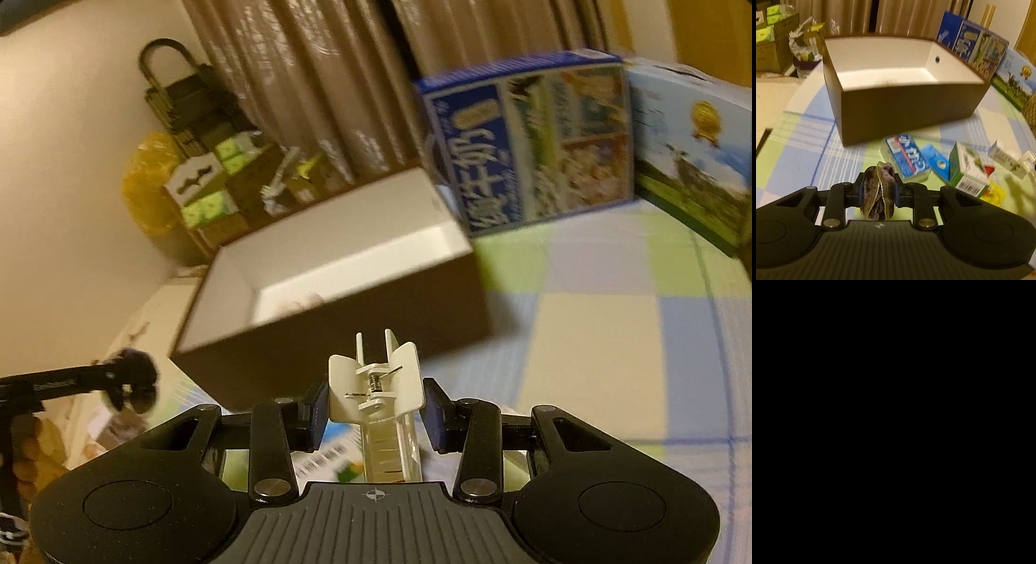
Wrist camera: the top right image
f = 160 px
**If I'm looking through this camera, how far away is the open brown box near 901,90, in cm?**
21.8 centimetres

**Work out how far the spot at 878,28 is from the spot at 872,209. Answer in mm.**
1530 millimetres

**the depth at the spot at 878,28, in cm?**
121.1 centimetres

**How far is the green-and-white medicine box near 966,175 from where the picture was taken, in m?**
0.207 metres

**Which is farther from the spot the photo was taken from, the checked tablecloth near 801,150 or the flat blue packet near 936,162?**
the flat blue packet

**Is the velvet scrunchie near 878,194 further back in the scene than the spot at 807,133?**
nope

